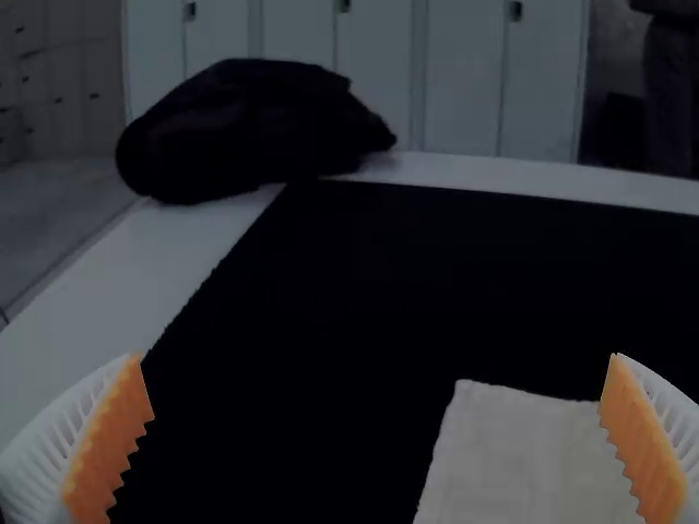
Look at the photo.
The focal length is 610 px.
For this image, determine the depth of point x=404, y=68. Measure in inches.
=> roughly 129.9 inches
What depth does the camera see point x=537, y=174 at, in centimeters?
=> roughly 101.0 centimeters
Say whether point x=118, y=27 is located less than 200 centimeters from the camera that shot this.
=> no
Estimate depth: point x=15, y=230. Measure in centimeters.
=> roughly 266.8 centimeters
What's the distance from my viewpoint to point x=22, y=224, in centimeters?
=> roughly 274.0 centimeters
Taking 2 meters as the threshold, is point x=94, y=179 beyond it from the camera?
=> yes
